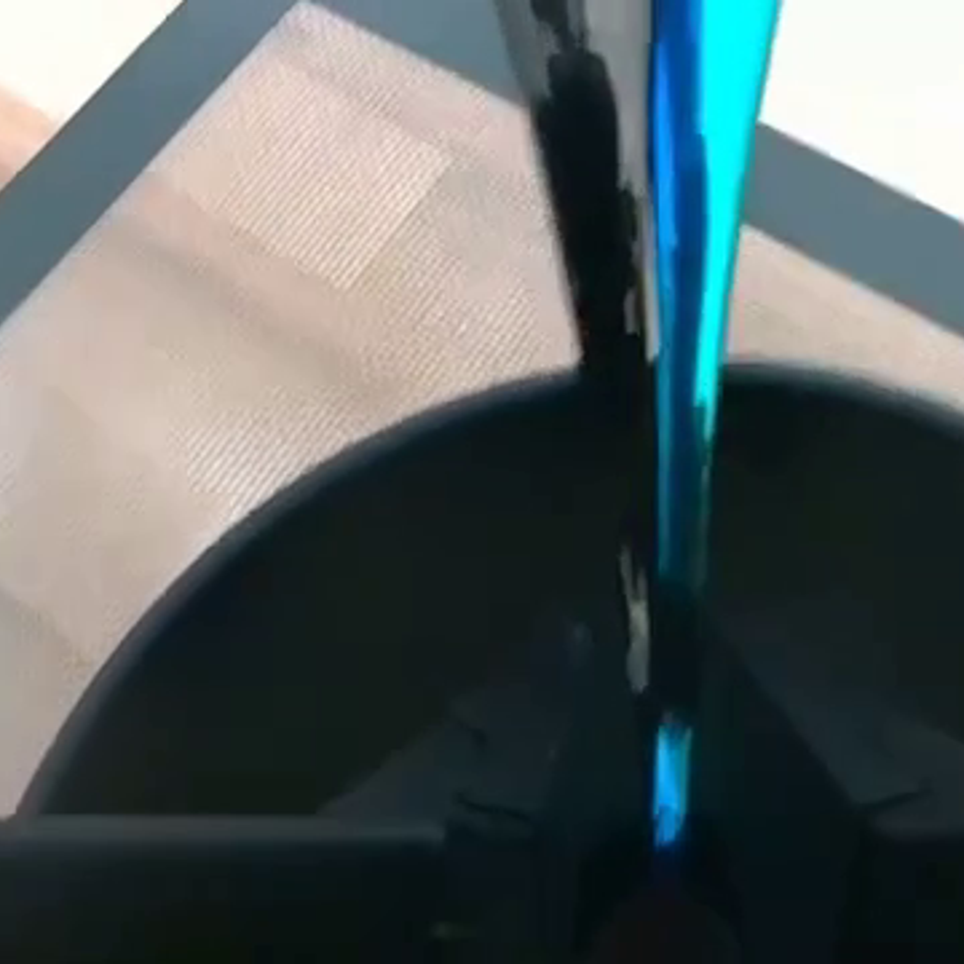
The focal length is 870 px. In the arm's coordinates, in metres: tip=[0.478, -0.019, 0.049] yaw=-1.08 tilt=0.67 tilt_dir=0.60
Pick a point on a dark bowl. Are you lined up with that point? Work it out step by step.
Dark bowl: at (199, 668)
Where the gripper would land, going straight down: (651, 634)
Error right in the image: about -0.053 m
Error up in the image: about -0.004 m
Image right, in the arm's axes = (cos(yaw), sin(yaw)) = (cos(-1.08), sin(-1.08)) = (0.471, -0.882)
Image up, in the arm's axes = (-sin(yaw), cos(yaw)) = (0.882, 0.471)
Move = error right * image right + error up * image up = -0.053 * (0.471, -0.882) + (-0.004) * (0.882, 0.471) = (-0.028, 0.045) m
Goal = tip + move = (0.478, -0.019) + (-0.028, 0.045) = (0.450, 0.026) m
Distance to move = sqrt((-0.028)^2 + 0.045^2) = 0.053 m
Lined up (within 0.02 m)? 0.053 >= 0.02, so no
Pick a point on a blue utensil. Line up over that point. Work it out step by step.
Blue utensil: at (673, 403)
Where the gripper would land, going straight down: (651, 634)
Error right in the image: about 0.003 m
Error up in the image: about 0.023 m
Image right, in the arm's axes = (cos(yaw), sin(yaw)) = (cos(-1.08), sin(-1.08)) = (0.471, -0.882)
Image up, in the arm's axes = (-sin(yaw), cos(yaw)) = (0.882, 0.471)
Move = error right * image right + error up * image up = 0.003 * (0.471, -0.882) + 0.023 * (0.882, 0.471) = (0.022, 0.008) m
Goal = tip + move = (0.478, -0.019) + (0.022, 0.008) = (0.500, -0.011) m
Distance to move = sqrt(0.022^2 + 0.008^2) = 0.023 m
Lined up before the move (within 0.02 m)? 0.023 >= 0.02, so no
